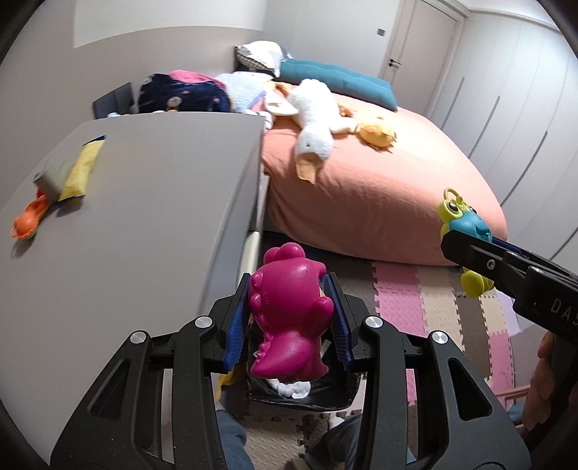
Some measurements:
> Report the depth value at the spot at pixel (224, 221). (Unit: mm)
Depth: 203 mm.
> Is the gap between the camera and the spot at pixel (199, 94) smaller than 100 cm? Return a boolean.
True
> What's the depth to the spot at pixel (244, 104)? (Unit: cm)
Somewhere near 76.6 cm.
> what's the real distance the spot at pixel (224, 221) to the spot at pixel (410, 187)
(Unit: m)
My estimate is 0.881 m.
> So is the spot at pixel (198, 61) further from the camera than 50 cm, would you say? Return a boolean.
True
